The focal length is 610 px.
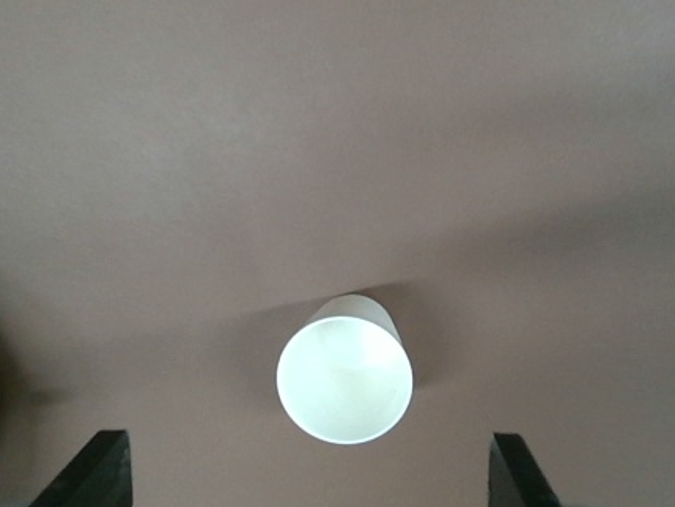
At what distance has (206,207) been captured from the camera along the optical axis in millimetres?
419

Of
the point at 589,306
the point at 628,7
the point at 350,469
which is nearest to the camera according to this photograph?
the point at 628,7

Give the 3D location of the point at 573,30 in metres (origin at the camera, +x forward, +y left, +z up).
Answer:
(0.375, -0.149, 0.140)

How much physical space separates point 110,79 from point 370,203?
193 millimetres

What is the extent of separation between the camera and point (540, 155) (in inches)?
15.47

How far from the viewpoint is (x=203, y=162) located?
413 mm

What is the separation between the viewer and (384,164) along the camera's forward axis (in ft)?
1.322

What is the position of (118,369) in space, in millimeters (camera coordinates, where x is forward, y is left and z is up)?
(449, 160, -84)

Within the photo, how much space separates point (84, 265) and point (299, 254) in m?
0.155

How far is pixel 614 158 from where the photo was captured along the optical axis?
15.32 inches

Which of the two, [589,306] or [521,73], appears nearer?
[521,73]

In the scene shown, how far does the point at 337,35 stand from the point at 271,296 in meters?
0.181

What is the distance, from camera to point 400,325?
0.425 meters

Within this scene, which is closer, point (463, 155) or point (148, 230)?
point (463, 155)

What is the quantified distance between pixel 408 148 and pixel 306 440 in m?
0.222

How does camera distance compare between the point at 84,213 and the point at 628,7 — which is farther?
the point at 84,213

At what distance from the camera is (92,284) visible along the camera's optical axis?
43.8 centimetres

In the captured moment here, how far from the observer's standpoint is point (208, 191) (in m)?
0.417

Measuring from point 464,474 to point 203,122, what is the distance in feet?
1.016

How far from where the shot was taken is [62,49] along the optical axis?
15.94 inches

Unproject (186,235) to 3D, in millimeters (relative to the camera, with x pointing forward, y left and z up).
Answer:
(425, 105, 13)

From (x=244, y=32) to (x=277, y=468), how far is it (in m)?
0.309

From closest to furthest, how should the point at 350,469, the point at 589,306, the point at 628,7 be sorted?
1. the point at 628,7
2. the point at 589,306
3. the point at 350,469
